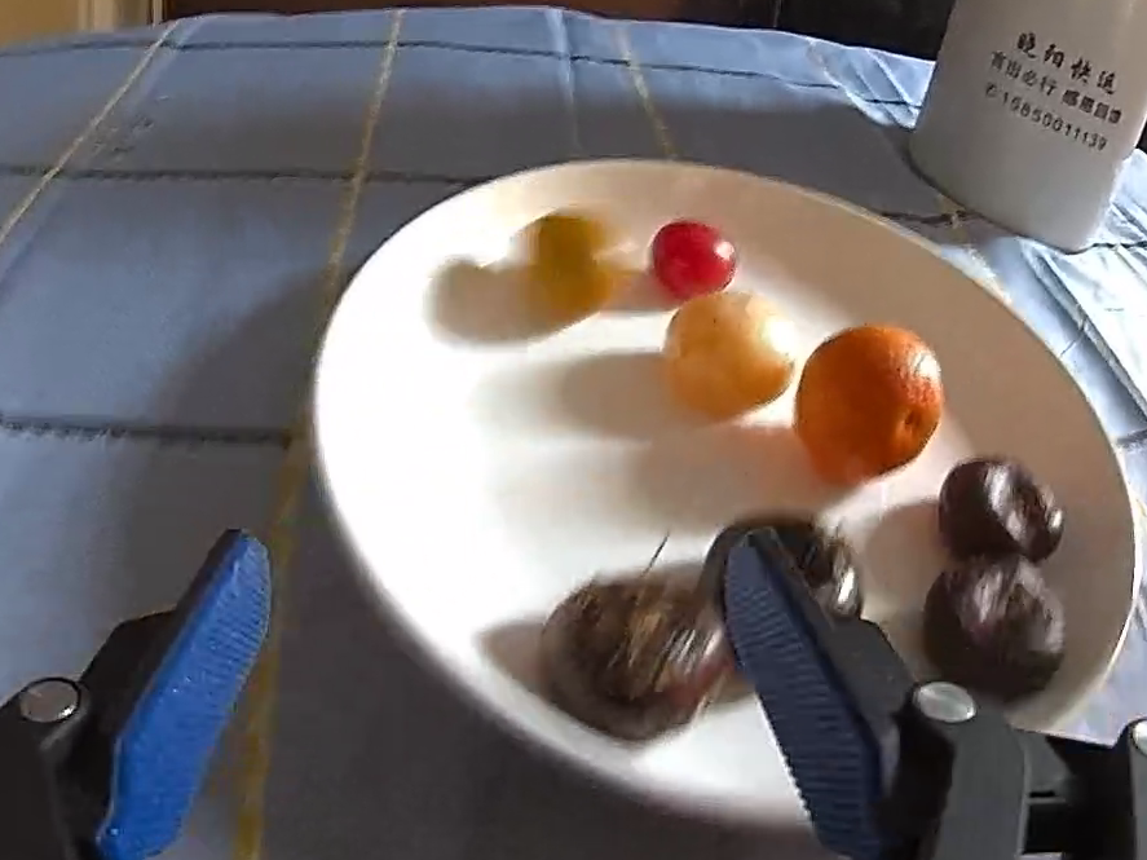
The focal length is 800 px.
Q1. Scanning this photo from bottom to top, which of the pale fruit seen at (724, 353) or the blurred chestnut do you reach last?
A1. The pale fruit.

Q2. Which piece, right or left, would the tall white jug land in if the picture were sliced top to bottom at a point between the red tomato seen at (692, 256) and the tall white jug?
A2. Right.

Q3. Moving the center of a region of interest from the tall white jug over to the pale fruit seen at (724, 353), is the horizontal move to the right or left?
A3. Left.

